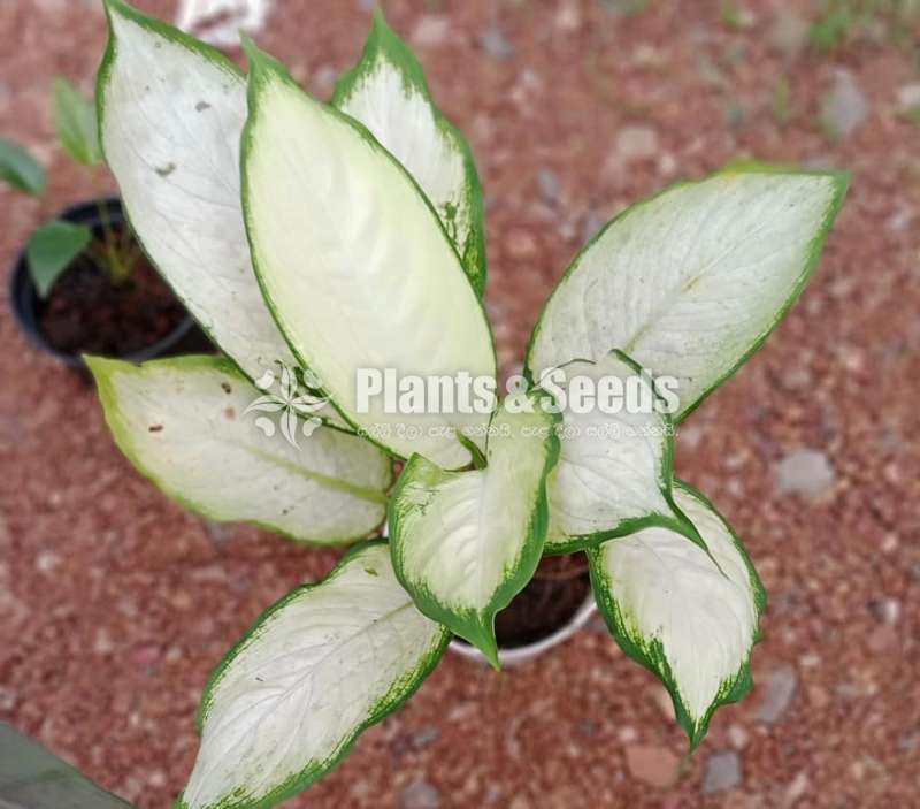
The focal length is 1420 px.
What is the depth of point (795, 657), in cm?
90.3
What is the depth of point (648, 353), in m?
0.657
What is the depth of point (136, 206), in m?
0.652
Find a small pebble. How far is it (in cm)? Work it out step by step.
Location: (844, 106)
Endpoints: (841, 137), (849, 71)
Span in the image = sqrt((849 - 841)**2 + (137 - 71)**2) = 66 px
Physical span ~ 5.2 cm
Distance = focal length * physical span / span in the image = 1420 * 5.2 / 66 = 111.9 cm
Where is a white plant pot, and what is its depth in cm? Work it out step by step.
Location: (533, 647)
Endpoints: (455, 654), (596, 610)
Span in the image = sqrt((596 - 455)**2 + (654 - 610)**2) = 148 px
Physical span ~ 8.5 cm
Distance = focal length * physical span / span in the image = 1420 * 8.5 / 148 = 81.6 cm
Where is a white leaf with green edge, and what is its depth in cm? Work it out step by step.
Location: (357, 264)
Endpoints: (246, 46), (460, 464)
Span in the image = sqrt((460 - 246)**2 + (464 - 46)**2) = 470 px
Physical span ~ 20.7 cm
Distance = focal length * physical span / span in the image = 1420 * 20.7 / 470 = 62.5 cm
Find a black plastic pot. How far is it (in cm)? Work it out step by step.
Location: (32, 299)
Endpoints: (18, 256), (175, 350)
Span in the image = sqrt((175 - 18)**2 + (350 - 256)**2) = 183 px
Physical span ~ 12.7 cm
Distance = focal length * physical span / span in the image = 1420 * 12.7 / 183 = 98.5 cm
